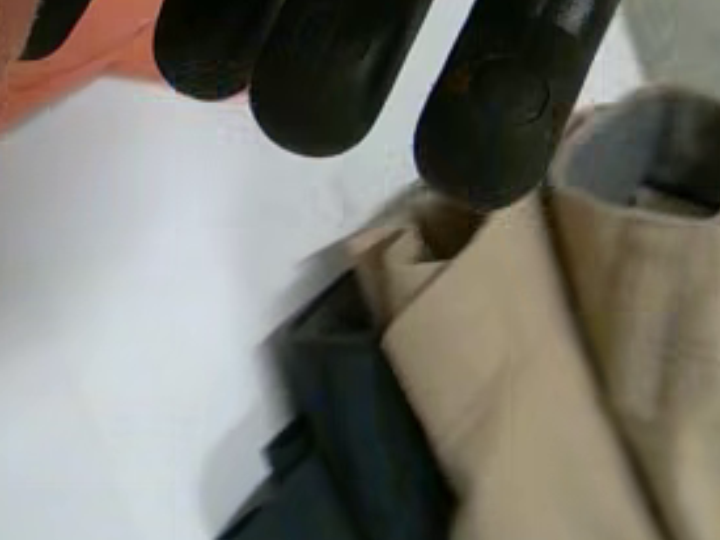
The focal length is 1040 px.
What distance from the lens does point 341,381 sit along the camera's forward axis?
32.9cm

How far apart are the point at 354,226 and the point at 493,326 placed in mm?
118

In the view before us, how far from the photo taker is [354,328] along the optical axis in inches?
14.81

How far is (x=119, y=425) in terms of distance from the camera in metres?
0.31

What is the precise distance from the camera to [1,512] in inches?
10.53

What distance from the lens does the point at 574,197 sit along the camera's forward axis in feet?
1.05

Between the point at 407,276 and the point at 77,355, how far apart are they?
0.10 m

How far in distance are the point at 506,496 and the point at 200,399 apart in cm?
9.7

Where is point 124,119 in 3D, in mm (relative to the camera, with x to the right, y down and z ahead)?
(-76, -49, 326)

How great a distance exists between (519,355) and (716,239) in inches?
2.44

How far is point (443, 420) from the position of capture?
0.31 m

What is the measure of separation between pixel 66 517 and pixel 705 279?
0.19 m

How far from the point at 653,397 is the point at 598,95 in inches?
15.11

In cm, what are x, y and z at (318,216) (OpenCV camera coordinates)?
(-1.7, -2.1, 40.2)

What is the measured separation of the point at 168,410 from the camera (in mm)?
323

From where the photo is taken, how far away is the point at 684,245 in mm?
298

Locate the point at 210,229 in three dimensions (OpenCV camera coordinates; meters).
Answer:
(-0.051, -0.014, 0.352)

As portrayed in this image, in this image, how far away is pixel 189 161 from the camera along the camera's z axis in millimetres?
348
